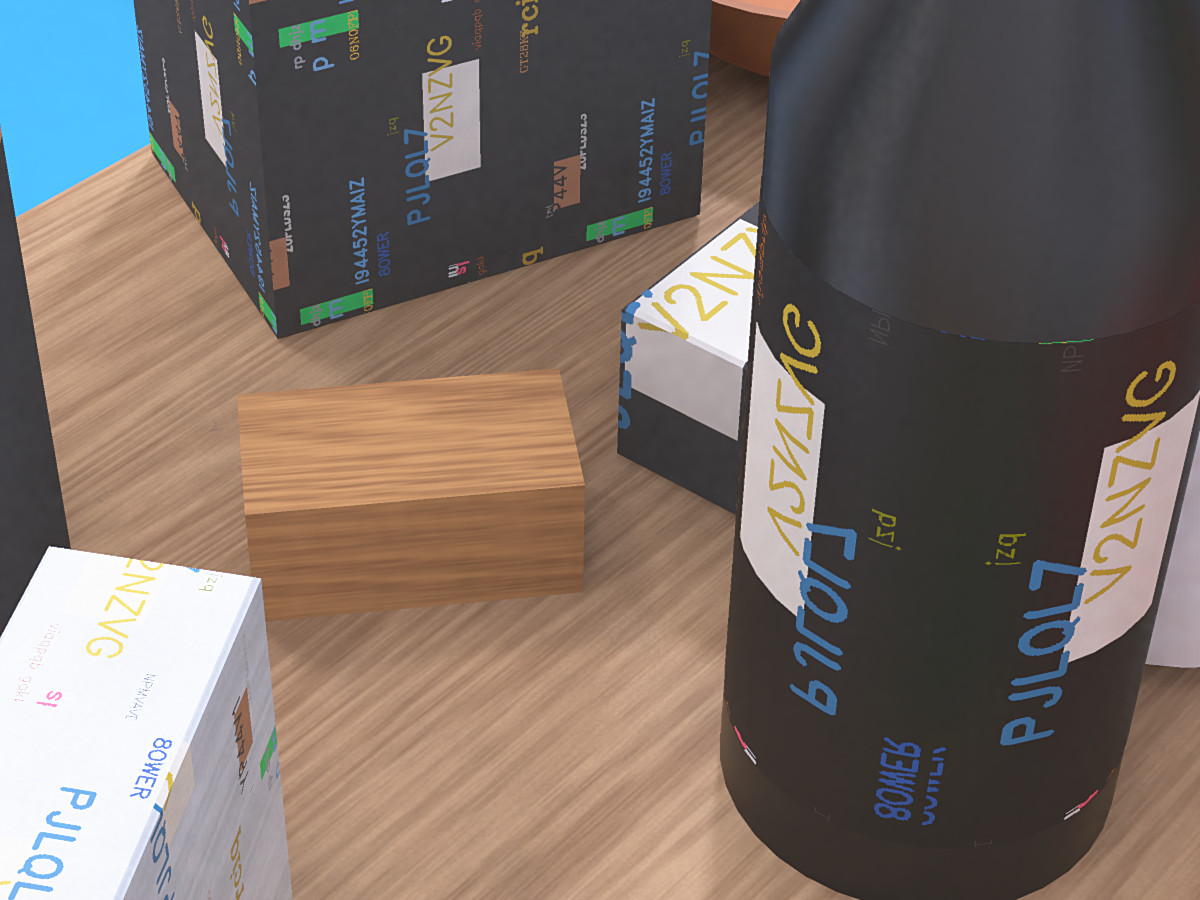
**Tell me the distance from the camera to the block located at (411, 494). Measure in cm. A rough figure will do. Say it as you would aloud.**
forty-one centimetres

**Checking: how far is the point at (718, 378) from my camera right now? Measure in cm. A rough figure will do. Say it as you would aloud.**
forty-three centimetres

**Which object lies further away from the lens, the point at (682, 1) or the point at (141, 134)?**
the point at (141, 134)

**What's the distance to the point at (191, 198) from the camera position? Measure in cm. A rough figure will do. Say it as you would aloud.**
fifty-one centimetres

